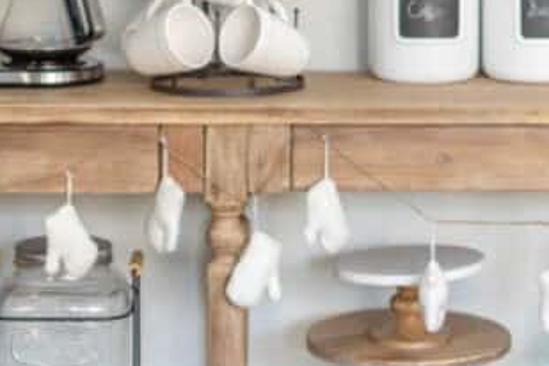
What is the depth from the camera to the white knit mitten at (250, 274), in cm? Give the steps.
Opposite edges: (254, 227), (254, 308)
Real size parallel to the image plane ≈ 11.1 cm
Size in the image = 308 - 227 = 81 px
Focal length ≈ 1770 px
Distance = focal length × real size / size in the image = 1770 × 11.1 / 81 = 242.6 cm
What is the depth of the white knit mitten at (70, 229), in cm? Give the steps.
Opposite edges: (69, 171), (69, 280)
Real size parallel to the image plane ≈ 15.3 cm
Size in the image = 280 - 171 = 109 px
Distance = focal length × real size / size in the image = 1770 × 15.3 / 109 = 248.4 cm
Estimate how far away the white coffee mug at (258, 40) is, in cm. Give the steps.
Opposite edges: (217, 46), (309, 46)
Real size parallel to the image plane ≈ 13.2 cm
Size in the image = 309 - 217 = 92 px
Distance = focal length × real size / size in the image = 1770 × 13.2 / 92 = 254.0 cm
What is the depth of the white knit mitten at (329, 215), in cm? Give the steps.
Opposite edges: (321, 177), (334, 255)
Real size parallel to the image plane ≈ 10.7 cm
Size in the image = √((334 - 321)² + (255 - 177)²) = 79 px
Distance = focal length × real size / size in the image = 1770 × 10.7 / 79 = 239.7 cm
